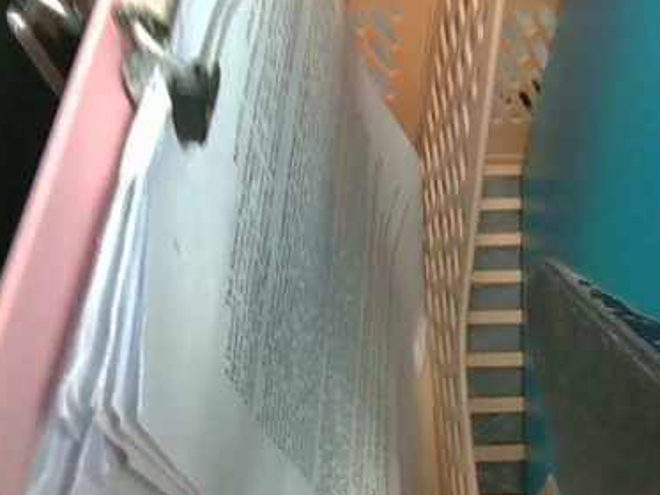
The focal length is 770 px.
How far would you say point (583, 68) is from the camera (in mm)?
288

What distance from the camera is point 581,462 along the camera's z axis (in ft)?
0.39

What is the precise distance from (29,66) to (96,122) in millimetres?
41

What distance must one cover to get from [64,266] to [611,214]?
0.615ft

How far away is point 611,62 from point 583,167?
0.05 metres

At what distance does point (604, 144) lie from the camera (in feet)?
0.82

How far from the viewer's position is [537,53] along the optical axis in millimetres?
363

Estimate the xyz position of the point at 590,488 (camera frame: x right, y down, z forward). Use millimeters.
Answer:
(39, 36, 116)

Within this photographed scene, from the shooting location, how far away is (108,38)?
101mm

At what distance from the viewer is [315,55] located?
0.719ft

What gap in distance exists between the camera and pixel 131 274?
9.9 centimetres

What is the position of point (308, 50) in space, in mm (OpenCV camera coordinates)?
(-6, -55, 208)

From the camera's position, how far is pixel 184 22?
0.382 ft

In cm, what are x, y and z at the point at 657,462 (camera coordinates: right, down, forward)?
(3.8, 2.5, 9.1)

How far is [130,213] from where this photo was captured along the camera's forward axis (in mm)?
100
